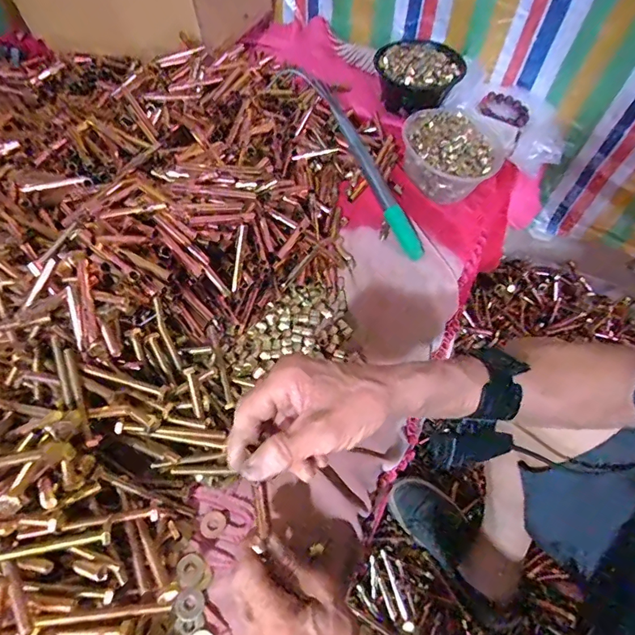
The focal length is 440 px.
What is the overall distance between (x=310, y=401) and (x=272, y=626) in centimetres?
18.0

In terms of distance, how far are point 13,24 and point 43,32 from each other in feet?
0.207

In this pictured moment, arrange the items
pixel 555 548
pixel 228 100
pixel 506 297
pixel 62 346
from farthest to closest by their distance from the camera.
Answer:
pixel 506 297 > pixel 228 100 > pixel 555 548 > pixel 62 346

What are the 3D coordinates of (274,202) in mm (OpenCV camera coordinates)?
(-59, -157, 604)

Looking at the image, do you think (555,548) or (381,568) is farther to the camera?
(381,568)

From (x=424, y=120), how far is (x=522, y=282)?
1.856 feet

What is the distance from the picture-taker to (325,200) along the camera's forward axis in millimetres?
723

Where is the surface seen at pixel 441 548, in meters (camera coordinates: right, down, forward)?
(0.207, 0.385, 0.739)

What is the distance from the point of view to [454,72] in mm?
800

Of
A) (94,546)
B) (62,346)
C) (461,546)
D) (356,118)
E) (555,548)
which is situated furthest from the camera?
(356,118)

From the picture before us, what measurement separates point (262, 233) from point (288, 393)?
30.9cm

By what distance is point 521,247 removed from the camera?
3.913 ft

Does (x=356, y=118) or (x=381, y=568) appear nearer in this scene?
(x=381, y=568)

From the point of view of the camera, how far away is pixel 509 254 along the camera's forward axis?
1.240 metres

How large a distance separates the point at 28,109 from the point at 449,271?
73.7cm

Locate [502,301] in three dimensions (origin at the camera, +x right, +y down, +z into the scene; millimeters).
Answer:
(448, -38, 1074)

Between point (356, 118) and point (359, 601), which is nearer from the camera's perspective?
point (359, 601)

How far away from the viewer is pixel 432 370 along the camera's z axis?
13.14 inches

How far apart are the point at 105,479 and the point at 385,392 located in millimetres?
275

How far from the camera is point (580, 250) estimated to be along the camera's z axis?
3.759 ft

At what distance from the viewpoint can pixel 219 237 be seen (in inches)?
20.65

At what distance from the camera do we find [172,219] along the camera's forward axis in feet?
1.705

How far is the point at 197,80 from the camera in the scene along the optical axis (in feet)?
2.268
